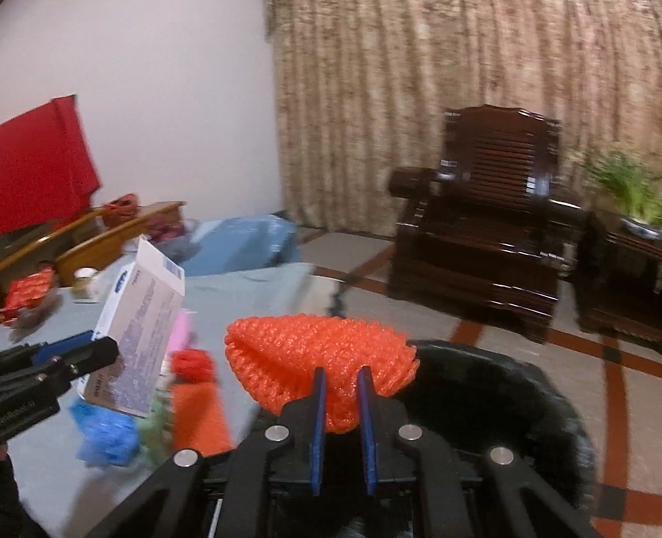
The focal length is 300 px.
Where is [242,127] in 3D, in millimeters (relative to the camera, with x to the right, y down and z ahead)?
(-751, -1220, 2286)

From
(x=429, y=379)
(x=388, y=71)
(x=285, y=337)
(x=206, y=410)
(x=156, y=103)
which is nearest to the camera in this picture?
(x=285, y=337)

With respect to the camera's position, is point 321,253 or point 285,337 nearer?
point 285,337

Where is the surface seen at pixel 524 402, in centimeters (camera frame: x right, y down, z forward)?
(21.4, 14.2, 25.6)

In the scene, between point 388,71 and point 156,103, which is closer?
point 156,103

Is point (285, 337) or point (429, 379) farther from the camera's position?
point (429, 379)

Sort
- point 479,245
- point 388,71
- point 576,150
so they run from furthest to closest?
point 388,71
point 576,150
point 479,245

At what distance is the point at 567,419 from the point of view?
0.664ft

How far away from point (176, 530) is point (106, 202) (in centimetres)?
209.9

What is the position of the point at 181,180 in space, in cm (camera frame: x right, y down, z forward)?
(-110.4, -67.8, 195.5)

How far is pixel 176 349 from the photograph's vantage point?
1.286ft

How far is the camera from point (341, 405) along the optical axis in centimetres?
11.7

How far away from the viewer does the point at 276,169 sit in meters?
2.693

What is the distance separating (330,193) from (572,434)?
247.4 centimetres

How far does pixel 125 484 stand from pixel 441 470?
350 millimetres

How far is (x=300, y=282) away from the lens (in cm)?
55.0

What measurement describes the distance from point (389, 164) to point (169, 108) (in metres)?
1.698

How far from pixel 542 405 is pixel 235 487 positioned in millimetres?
320

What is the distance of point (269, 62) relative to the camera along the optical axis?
2.294 meters

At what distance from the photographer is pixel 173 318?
0.211 meters

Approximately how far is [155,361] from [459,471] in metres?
0.218

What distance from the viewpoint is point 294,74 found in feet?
7.457

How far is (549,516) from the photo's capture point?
36mm
